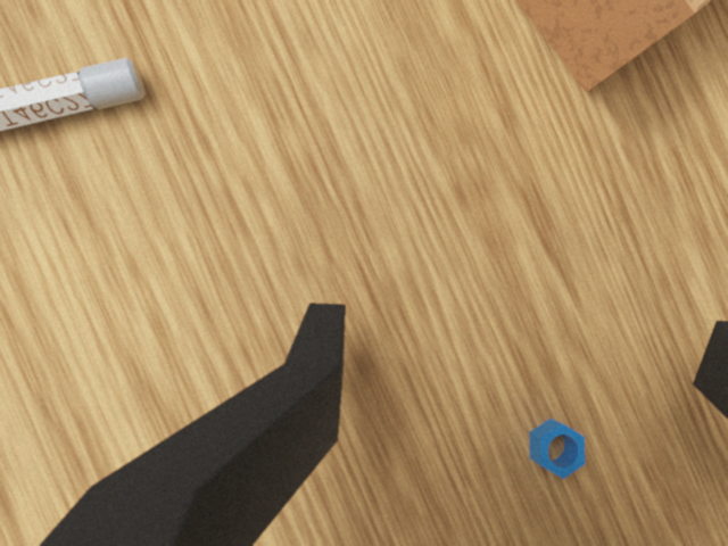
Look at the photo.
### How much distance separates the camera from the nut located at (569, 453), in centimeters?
The depth is 13.9 cm.

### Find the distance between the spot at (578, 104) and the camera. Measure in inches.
I'd say 5.9 in.

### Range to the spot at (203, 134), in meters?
The depth is 0.133 m.

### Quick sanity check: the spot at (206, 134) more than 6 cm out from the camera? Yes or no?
Yes.

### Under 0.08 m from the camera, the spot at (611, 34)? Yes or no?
No.

